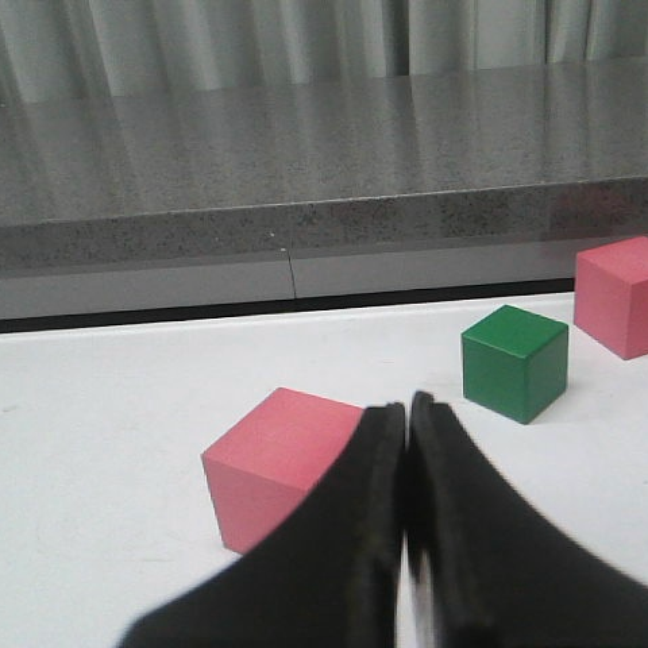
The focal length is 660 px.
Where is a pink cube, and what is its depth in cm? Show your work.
Location: (280, 463)
Edges: (215, 510), (339, 403)
Apparent span = sqrt((339 - 215)^2 + (510 - 403)^2) = 164 px
Physical span: about 7.8 cm
Distance from the camera = focal length * physical span / apparent span = 660 * 7.8 / 164 = 31.4 cm
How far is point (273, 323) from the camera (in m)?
0.549
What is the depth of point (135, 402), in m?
0.462
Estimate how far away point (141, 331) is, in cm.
55.4
